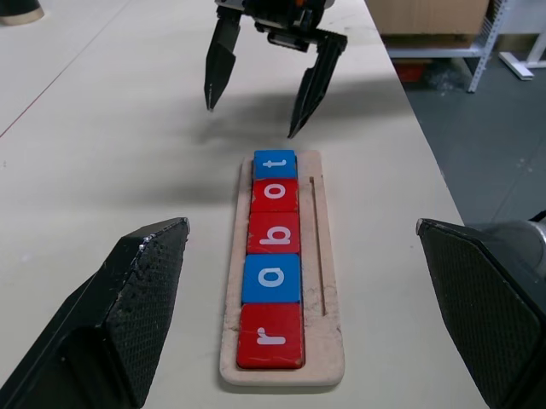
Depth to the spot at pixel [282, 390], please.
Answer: I'd say 158 millimetres.
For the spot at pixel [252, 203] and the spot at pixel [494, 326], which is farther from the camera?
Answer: It's the spot at pixel [252, 203].
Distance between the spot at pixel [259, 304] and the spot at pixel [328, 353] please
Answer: Roughly 42 millimetres.
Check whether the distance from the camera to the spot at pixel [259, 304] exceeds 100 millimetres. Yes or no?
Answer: yes
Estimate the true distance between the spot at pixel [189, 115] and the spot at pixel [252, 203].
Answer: Somewhere around 136 millimetres.
